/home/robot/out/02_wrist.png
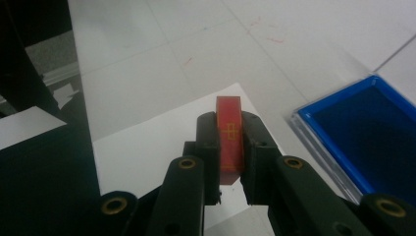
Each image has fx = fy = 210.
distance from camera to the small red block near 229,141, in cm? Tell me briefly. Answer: Its depth is about 8.9 cm.
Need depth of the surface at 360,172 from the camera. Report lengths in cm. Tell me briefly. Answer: It's about 15.0 cm away.
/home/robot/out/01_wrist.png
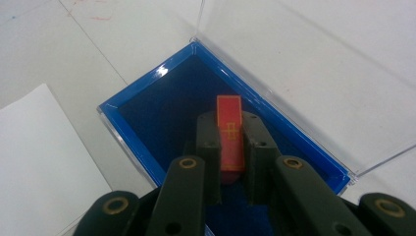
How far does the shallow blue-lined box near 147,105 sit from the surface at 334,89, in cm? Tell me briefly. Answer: It's about 13.3 cm.
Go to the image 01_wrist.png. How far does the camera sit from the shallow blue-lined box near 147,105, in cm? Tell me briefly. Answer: Roughly 13.7 cm.
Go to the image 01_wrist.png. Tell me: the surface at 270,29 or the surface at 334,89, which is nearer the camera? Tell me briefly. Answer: Should be the surface at 334,89.
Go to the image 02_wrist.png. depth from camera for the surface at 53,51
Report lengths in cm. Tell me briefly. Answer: It's 118.8 cm away.
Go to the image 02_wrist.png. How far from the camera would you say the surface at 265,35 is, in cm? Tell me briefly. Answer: Its depth is about 24.9 cm.
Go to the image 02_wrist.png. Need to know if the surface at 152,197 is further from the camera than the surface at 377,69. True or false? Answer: False
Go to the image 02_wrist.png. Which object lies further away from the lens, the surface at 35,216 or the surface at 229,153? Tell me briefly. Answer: The farther one is the surface at 35,216.
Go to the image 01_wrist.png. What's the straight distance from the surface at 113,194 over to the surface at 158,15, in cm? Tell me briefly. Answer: ~17.7 cm
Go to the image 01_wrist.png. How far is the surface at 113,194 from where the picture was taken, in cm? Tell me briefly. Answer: 6.1 cm from the camera.
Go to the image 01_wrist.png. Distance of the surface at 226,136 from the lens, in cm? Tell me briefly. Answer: The camera is 8.9 cm from the surface at 226,136.
